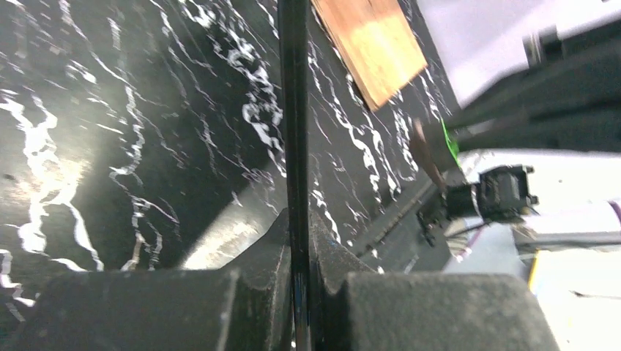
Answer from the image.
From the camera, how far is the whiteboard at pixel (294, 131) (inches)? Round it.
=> 3
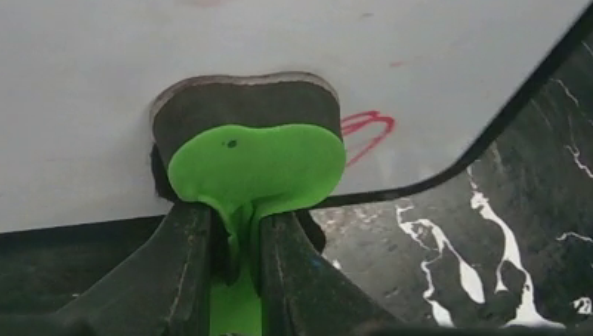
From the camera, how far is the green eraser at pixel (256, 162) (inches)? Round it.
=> 5
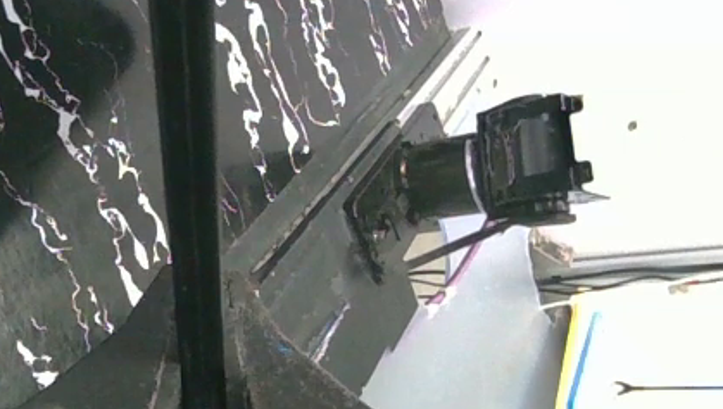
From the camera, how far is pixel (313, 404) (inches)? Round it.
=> 3
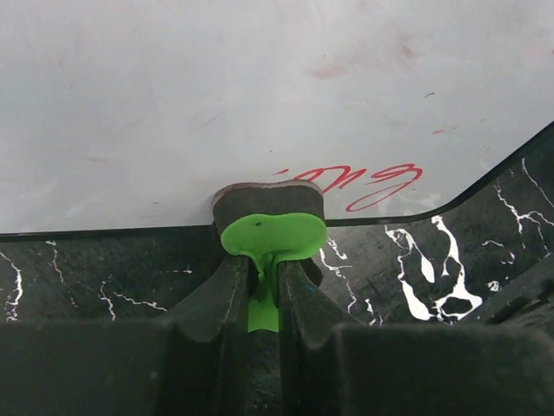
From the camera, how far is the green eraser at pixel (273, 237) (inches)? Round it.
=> 5
